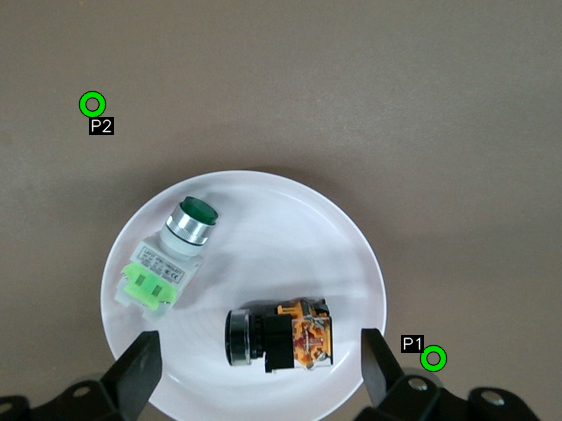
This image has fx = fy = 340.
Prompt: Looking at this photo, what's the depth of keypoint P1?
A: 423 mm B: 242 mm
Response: B

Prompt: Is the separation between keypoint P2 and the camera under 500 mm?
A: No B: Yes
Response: B

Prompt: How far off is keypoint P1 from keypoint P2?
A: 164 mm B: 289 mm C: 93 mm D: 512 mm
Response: B

